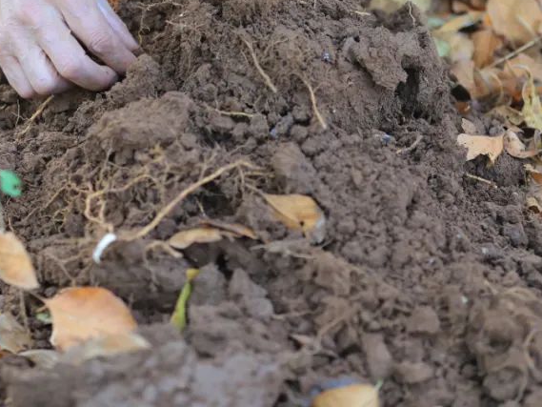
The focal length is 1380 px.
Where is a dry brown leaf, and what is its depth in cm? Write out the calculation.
Pixel: (88, 315)
Opposite edges: (52, 318), (130, 314)
Size in the image = √((130 - 52)² + (318 - 314)²) = 78 px
Physical size ≈ 4.6 cm
Distance = focal length × physical size / size in the image = 1380 × 4.6 / 78 = 81.4 cm
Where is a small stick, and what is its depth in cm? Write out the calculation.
Pixel: (183, 197)
Opposite edges: (123, 240), (242, 160)
Size in the image = √((242 - 123)² + (240 - 160)²) = 143 px
Physical size ≈ 8.7 cm
Distance = focal length × physical size / size in the image = 1380 × 8.7 / 143 = 84.0 cm
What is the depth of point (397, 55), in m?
0.940
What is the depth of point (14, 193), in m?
0.922
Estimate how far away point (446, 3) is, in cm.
120.2
